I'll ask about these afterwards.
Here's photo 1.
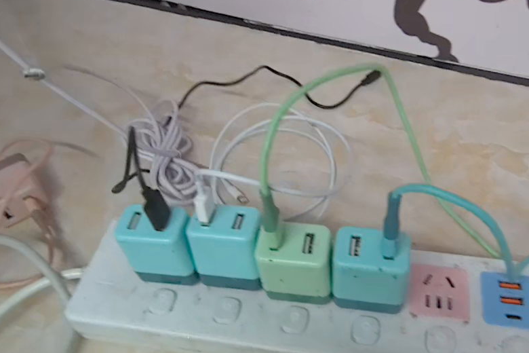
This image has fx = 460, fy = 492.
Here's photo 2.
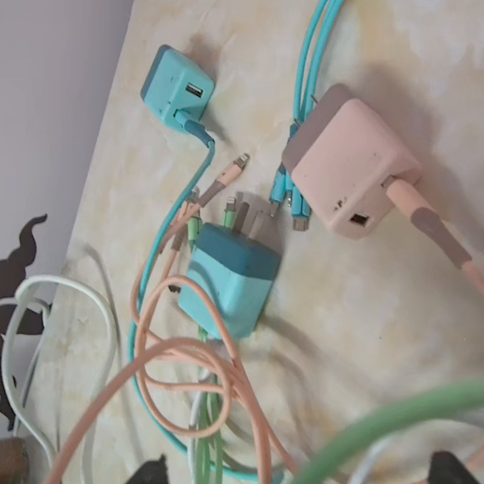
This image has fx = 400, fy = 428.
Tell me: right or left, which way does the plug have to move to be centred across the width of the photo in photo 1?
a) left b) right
a)
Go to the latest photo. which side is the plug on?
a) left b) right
b)
